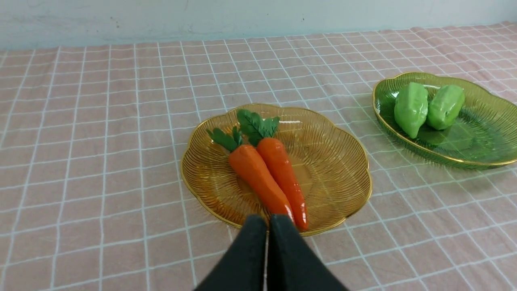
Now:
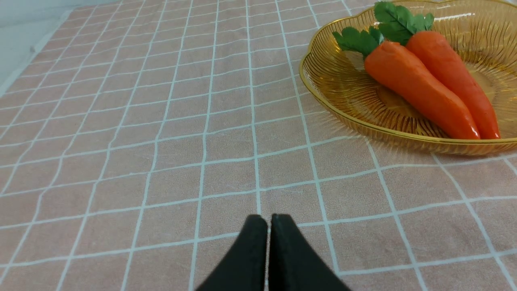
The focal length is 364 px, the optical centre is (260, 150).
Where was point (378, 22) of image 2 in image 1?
[239, 123]
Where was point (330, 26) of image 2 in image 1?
[205, 124]
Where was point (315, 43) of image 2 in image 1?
[194, 136]
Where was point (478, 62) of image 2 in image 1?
[305, 157]
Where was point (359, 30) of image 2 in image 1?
[225, 133]
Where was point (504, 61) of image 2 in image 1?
[320, 157]
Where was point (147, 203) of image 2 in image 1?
[54, 285]
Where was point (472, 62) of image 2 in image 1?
[301, 157]
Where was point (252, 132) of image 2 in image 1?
[142, 216]
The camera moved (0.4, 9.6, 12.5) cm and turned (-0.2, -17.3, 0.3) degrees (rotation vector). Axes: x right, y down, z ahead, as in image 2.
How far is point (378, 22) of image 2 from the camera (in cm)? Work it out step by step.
Match in image 1: (239, 123)
Lens distortion: small
Corrected for the turn = (239, 123) rotated by (0.2, 17.3, -0.3) degrees = (351, 121)
Shift in y = 121 - 22 = 99 px
Pixels from centre = 121 - 150 = -29 px
Depth = (focal length * move down - pixels from centre * move ahead) / shift = (364 * 9.6 - (-29) * 12.5) / 99 = (3494.4 - (-362.5)) / 99 = 3856.9 / 99 = 39.0 cm
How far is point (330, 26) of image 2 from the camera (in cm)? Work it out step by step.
Match in image 1: (205, 124)
Lens distortion: small
Corrected for the turn = (205, 124) rotated by (0.2, 17.3, -0.3) degrees = (316, 123)
Shift in y = 123 - 26 = 97 px
Pixels from centre = 123 - 150 = -27 px
Depth = (focal length * move down - pixels from centre * move ahead) / shift = (364 * 9.6 - (-27) * 12.5) / 97 = (3494.4 - (-337.5)) / 97 = 3831.9 / 97 = 39.5 cm
